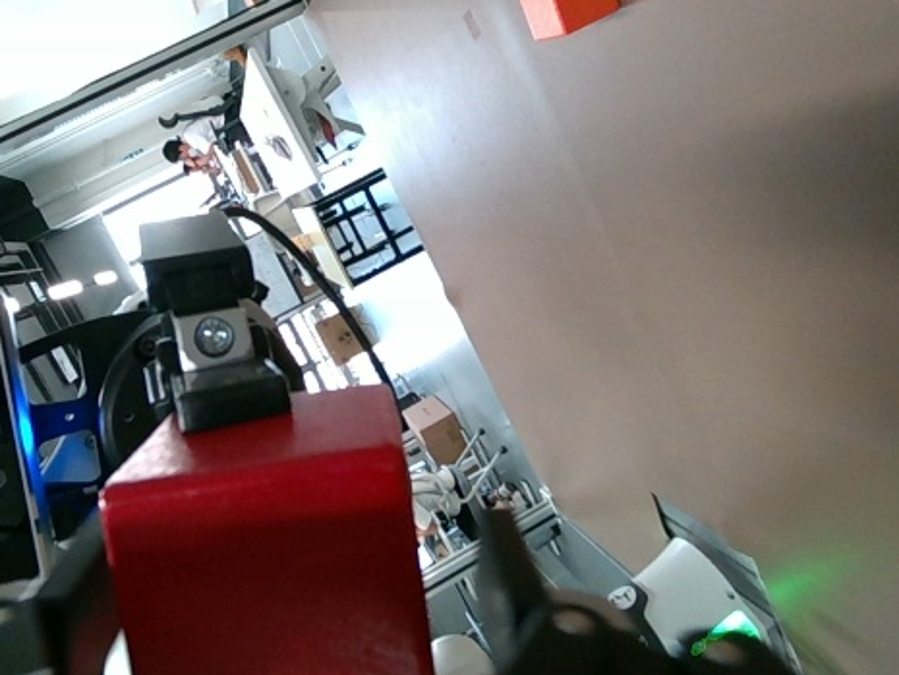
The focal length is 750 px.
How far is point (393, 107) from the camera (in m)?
1.248
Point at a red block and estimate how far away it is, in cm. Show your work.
Position in the image: (263, 534)
Edge pixels: (116, 592), (413, 553)
Size in the image = √((413 - 116)² + (592 - 553)²) = 300 px
True size ≈ 5.1 cm
Depth = focal length × true size / size in the image = 750 × 5.1 / 300 = 12.7 cm
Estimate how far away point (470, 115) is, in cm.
94.4
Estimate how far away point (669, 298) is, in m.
0.696
